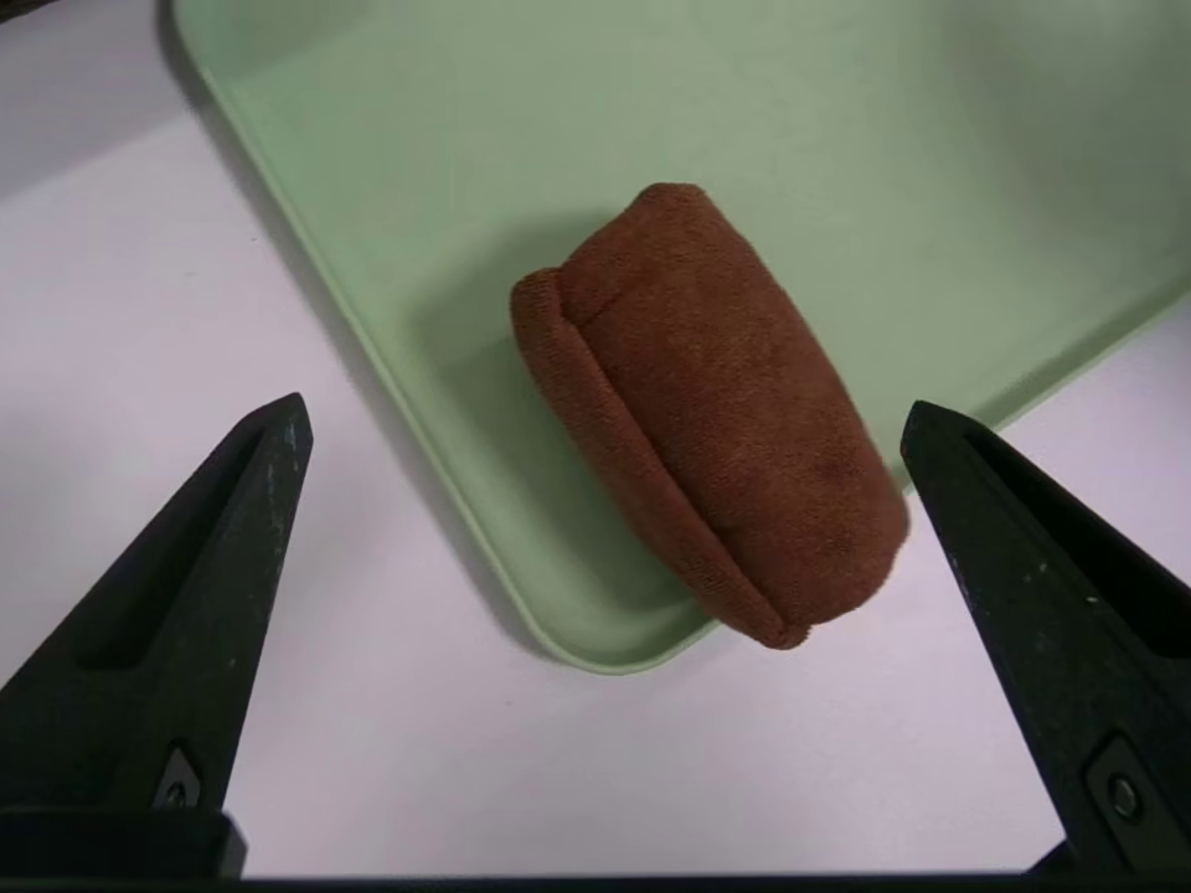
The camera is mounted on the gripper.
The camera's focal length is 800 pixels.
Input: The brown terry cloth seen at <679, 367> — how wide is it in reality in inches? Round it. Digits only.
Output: 3
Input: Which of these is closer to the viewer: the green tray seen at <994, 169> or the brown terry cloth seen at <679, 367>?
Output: brown terry cloth
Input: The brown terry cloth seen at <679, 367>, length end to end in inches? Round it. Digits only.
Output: 5
